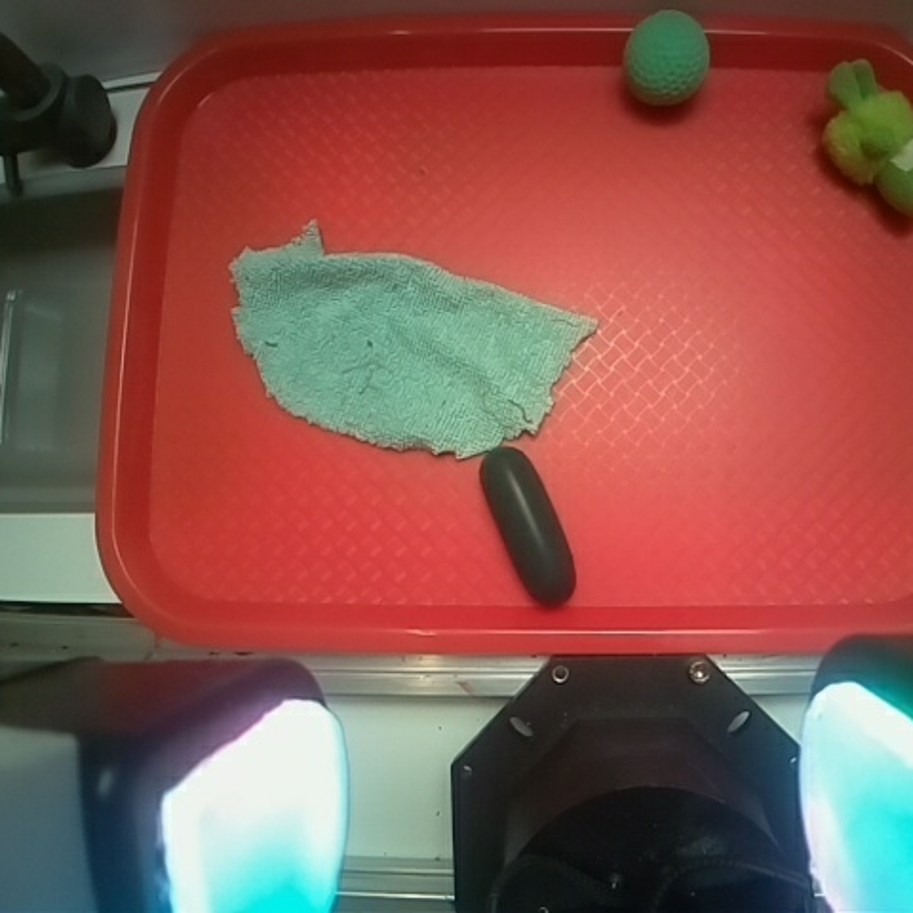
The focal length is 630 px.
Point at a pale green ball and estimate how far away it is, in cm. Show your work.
Pixel: (666, 59)
Endpoints: (625, 65), (709, 51)
Apparent size = √((709 − 625)² + (65 − 51)²) = 85 px
Actual size ≈ 4.0 cm
Distance from the camera = focal length × actual size ÷ apparent size = 630 × 4.0 ÷ 85 = 29.6 cm
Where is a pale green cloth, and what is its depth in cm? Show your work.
Pixel: (394, 352)
Endpoints: (237, 298), (553, 405)
Apparent size = √((553 − 237)² + (405 − 298)²) = 334 px
Actual size ≈ 15.8 cm
Distance from the camera = focal length × actual size ÷ apparent size = 630 × 15.8 ÷ 334 = 29.8 cm
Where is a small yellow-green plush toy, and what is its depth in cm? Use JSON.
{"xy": [887, 139], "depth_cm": 27.8}
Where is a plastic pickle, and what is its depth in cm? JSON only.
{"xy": [529, 527], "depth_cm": 26.8}
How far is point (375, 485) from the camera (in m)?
0.288
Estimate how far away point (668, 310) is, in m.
0.293
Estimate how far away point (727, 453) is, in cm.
28.7
